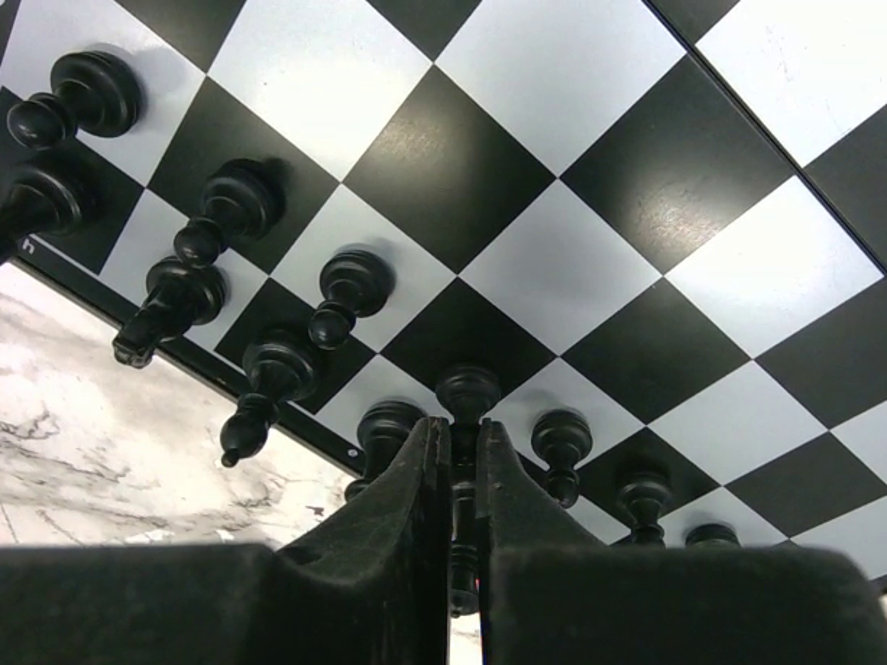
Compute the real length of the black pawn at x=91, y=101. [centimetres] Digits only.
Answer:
2.3
